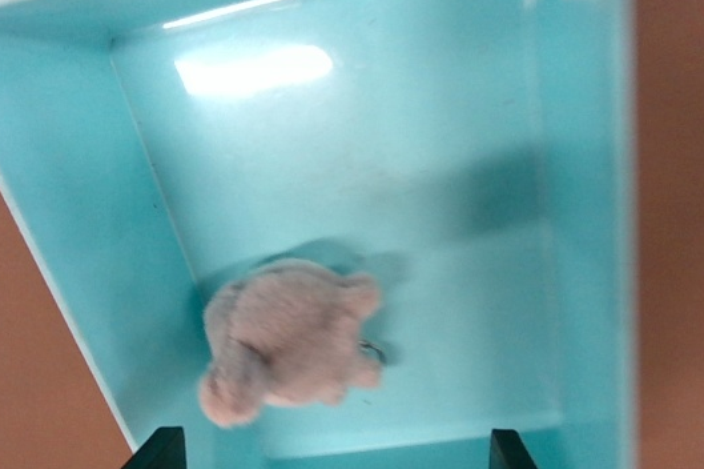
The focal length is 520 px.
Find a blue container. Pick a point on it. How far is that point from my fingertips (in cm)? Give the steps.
Where the fingertips would meet: pixel (337, 459), depth ≈ 16.4 cm
Blue container: pixel (399, 111), depth ≈ 27.6 cm
Ahead = object depth - fingertip depth = 27.6 - 16.4 = 11.2 cm
Right of the fingertips ≈ 2.6 cm
Down from the fingertips ≈ -14.4 cm
Straight-line distance = √(ahead² + right² + down²) = √(11.2² + 2.6² + (-14.4)²) = 18.4 cm
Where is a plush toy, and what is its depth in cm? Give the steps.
Location: (284, 324)
Edges: (209, 342), (362, 342)
Apparent size = 362 - 209 = 153 px
Real size ≈ 8.3 cm
Distance from the camera = focal length · real size / apparent size = 520 · 8.3 / 153 = 28.2 cm
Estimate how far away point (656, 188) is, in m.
0.28
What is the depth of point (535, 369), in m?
0.34
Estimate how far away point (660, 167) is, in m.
0.28
